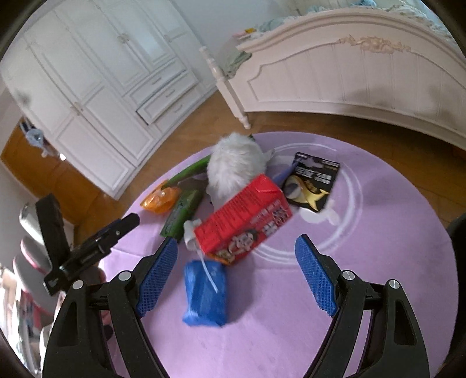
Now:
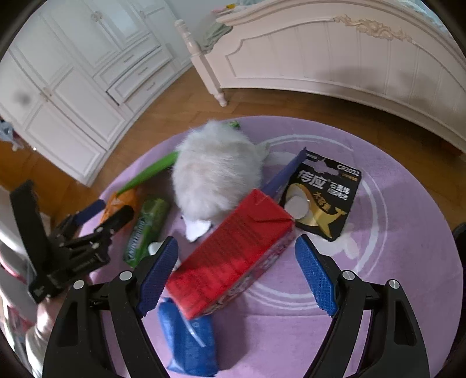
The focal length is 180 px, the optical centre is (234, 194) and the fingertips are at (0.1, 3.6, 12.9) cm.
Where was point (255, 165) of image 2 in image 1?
[261, 160]
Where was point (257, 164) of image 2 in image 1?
[263, 160]
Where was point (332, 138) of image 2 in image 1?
[322, 144]
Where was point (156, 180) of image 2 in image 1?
[194, 175]
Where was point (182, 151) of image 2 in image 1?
[214, 150]
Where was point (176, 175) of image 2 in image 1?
[210, 166]
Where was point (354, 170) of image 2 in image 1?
[334, 163]
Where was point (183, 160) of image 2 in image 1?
[216, 155]
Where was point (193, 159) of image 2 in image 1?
[222, 154]
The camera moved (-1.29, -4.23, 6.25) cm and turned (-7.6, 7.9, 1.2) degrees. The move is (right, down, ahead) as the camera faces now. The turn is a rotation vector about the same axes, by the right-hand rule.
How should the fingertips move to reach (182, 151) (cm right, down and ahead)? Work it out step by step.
In image 1: (214, 150)
Lens distortion: small
Without the rotation = (214, 150) rotated by (7.6, -7.9, -1.2) degrees = (186, 123)
Shift in y = 123 − 151 = -28 px
Pixels from centre = 123 − 194 = -71 px
Depth = (focal length × move down − pixels from centre × move ahead) ÷ shift = (180 × (-4.23) − (-71) × 6.25) ÷ (-28) = (-761.4 − (-443.75)) ÷ (-28) = -317.65 ÷ (-28) = 11.3 cm
Right of the camera ≈ -3.5 cm
Down from the camera ≈ -2.8 cm
From the fingertips = (right, down, depth) − fingertips = (-3.5, -2.8, 11.3) − (0.1, 3.6, 12.9) = (-3.6, -6.4, -1.6) cm
Between the fingers? no
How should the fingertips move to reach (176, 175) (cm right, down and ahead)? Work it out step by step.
In image 1: (210, 166)
Lens distortion: small
Without the rotation = (210, 166) rotated by (7.6, -7.9, -1.2) degrees = (182, 140)
Shift in y = 140 − 175 = -35 px
Pixels from centre = 140 − 194 = -54 px
Depth = (focal length × move down − pixels from centre × move ahead) ÷ shift = (180 × (-4.23) − (-54) × 6.25) ÷ (-35) = (-761.4 − (-337.5)) ÷ (-35) = -423.9 ÷ (-35) = 12.1 cm
Right of the camera ≈ -4.1 cm
Down from the camera ≈ -1.3 cm
From the fingertips = (right, down, depth) − fingertips = (-4.1, -1.3, 12.1) − (0.1, 3.6, 12.9) = (-4.2, -4.9, -0.8) cm
Between the fingers? no
